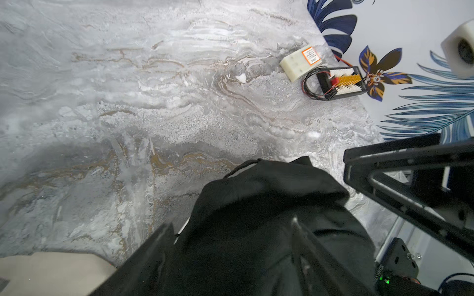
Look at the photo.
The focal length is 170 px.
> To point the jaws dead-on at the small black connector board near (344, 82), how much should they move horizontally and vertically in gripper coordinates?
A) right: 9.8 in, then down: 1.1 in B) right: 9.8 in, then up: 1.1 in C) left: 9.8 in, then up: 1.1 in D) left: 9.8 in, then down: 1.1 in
B
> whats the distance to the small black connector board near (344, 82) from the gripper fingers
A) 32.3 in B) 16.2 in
B
